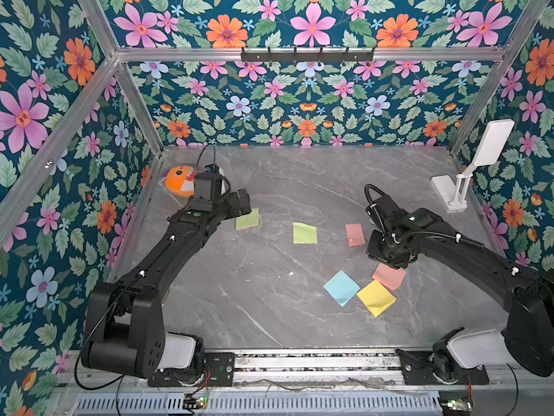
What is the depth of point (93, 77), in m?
0.864
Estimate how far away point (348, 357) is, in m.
0.782
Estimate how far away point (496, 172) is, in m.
1.031
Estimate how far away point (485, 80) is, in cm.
102.9
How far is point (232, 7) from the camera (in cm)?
85.5
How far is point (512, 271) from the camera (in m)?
0.469
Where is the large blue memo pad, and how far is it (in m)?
(342, 287), 0.882 m
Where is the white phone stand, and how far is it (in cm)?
(452, 198), 101.3 cm
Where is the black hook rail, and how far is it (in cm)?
(249, 54), 93.6 cm
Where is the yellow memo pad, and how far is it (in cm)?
(376, 298), 85.8 cm
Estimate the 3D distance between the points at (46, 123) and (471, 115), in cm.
128.4
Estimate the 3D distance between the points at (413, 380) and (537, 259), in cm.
49.6
